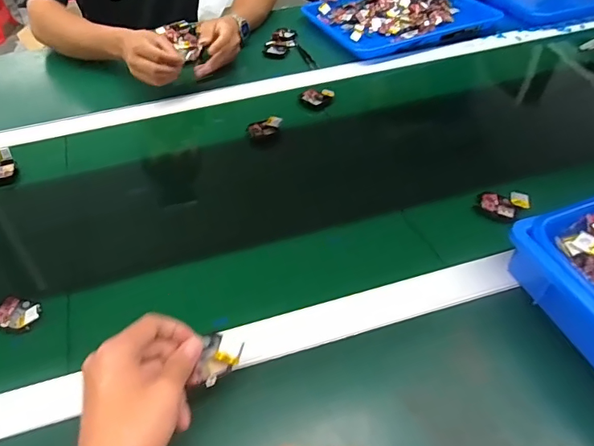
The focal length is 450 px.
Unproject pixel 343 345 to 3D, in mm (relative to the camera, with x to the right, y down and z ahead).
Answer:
(40, 114, 448)

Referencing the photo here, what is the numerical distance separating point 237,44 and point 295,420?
1.992 feet

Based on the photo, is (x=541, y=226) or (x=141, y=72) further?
(x=141, y=72)

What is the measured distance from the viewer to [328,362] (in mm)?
436

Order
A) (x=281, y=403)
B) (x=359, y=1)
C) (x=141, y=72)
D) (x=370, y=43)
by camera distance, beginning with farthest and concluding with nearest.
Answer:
(x=359, y=1) → (x=370, y=43) → (x=141, y=72) → (x=281, y=403)

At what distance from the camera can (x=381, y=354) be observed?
17.78 inches

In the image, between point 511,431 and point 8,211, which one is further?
point 8,211

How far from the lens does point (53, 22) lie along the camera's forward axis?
73.6 centimetres

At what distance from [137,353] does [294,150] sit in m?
0.596

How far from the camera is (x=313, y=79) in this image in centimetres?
77.0

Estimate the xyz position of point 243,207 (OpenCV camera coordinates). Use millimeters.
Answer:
(-113, -34, 905)

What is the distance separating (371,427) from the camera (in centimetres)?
40.8

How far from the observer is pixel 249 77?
2.800 ft

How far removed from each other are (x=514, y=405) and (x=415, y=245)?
0.616 ft

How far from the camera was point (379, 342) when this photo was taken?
457mm

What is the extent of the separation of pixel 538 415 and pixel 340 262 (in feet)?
0.863

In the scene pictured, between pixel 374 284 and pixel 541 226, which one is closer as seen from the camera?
pixel 541 226

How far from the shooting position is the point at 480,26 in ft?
2.951

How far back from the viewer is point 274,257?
25.44 inches

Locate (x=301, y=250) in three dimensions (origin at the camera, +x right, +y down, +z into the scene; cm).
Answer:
(0.2, 3.7, 64.6)

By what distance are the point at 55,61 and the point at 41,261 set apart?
41.3 cm

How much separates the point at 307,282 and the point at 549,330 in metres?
0.275

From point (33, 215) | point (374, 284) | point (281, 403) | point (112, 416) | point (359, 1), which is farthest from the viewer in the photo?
point (359, 1)
